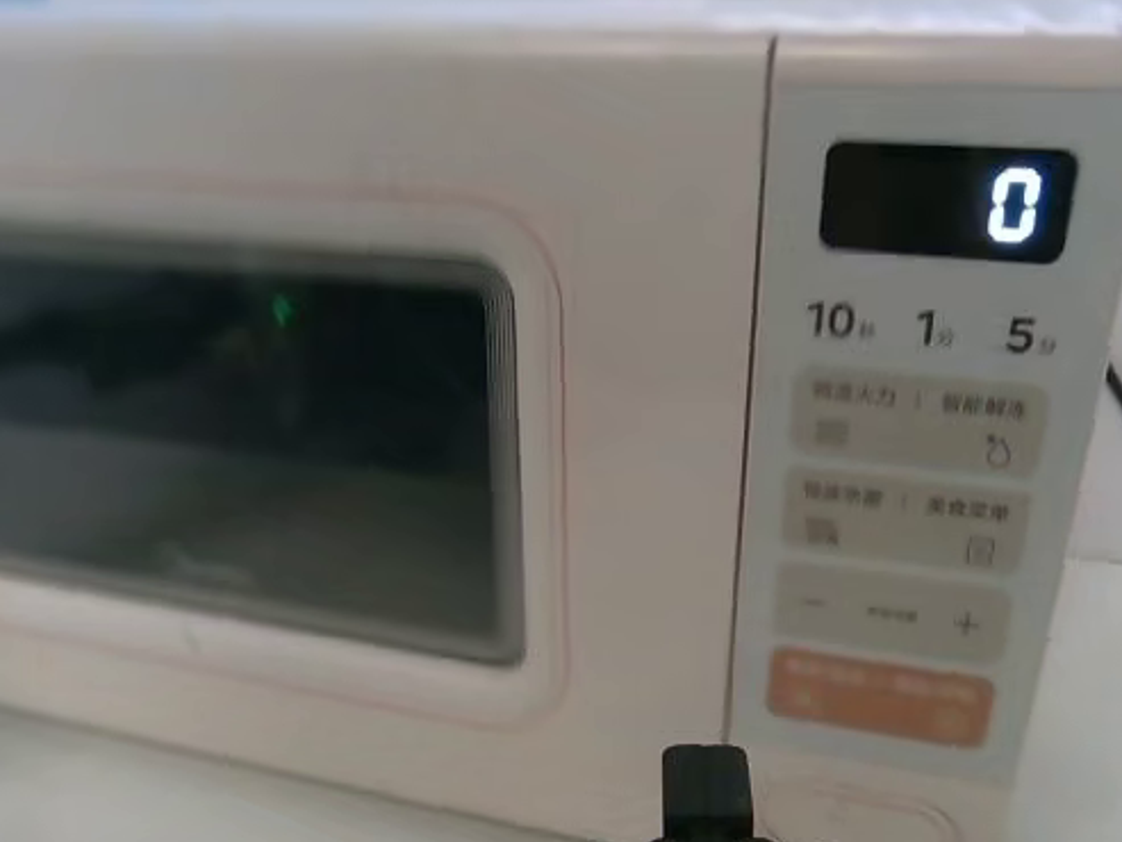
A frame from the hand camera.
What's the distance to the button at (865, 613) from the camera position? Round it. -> approx. 24 centimeters
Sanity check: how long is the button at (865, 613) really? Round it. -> approx. 6 centimeters
